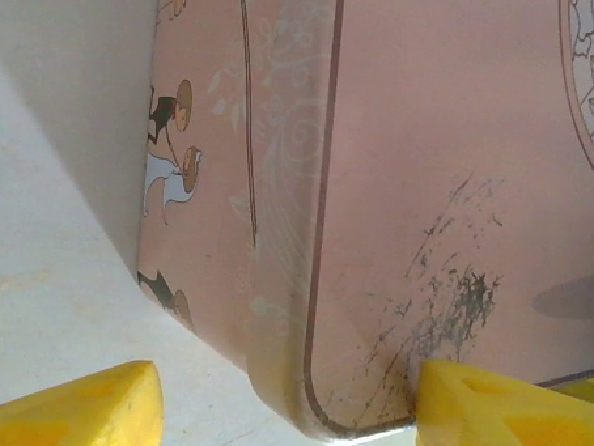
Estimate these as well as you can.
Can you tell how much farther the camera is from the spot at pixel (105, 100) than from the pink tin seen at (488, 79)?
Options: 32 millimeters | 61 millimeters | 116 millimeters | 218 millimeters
32 millimeters
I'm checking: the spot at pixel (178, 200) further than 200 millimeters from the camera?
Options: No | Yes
No
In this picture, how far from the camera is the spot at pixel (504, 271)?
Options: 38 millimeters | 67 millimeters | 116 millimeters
116 millimeters
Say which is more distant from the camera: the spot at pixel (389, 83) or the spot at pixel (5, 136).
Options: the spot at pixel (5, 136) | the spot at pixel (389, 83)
the spot at pixel (5, 136)
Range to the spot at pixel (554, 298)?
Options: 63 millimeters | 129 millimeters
129 millimeters
